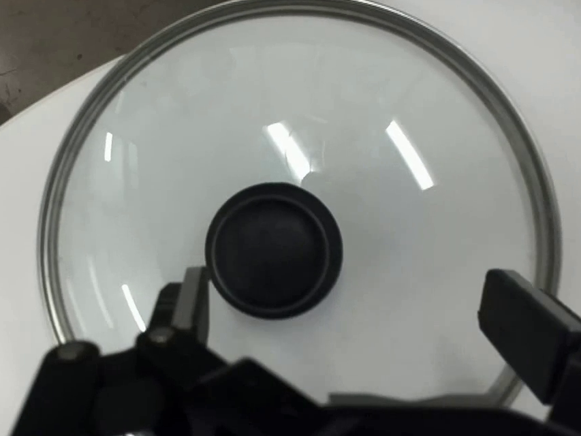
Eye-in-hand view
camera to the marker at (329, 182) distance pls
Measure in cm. No marker in view, so I can't say.
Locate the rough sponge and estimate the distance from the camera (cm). I'd need a view that shows the rough sponge, and this one doesn't.
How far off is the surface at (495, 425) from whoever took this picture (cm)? Roughly 9.4 centimeters.
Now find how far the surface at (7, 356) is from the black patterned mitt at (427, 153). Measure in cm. I don't see the black patterned mitt anywhere in the frame.
